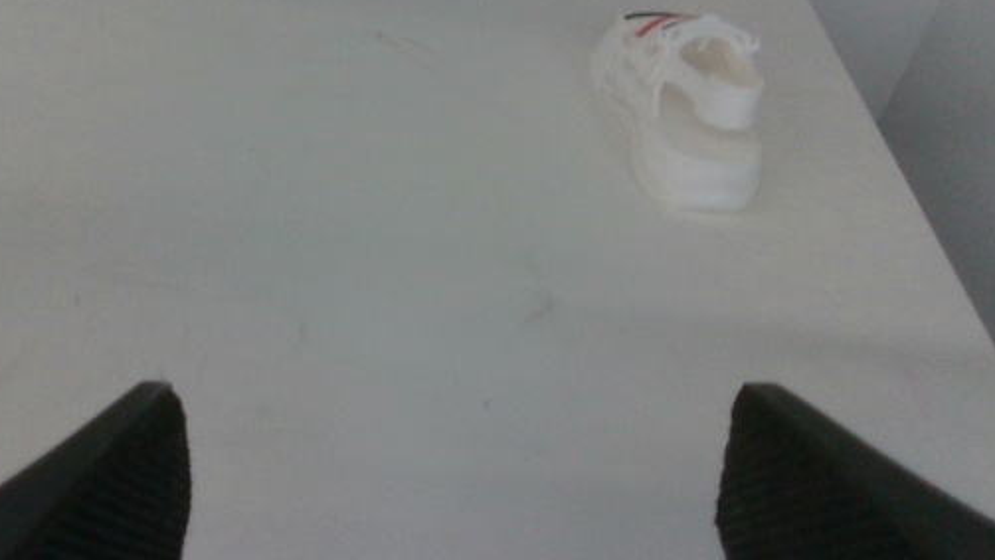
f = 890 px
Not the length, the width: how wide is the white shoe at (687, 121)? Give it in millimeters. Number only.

66

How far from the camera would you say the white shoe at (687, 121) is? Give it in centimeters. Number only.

37.1

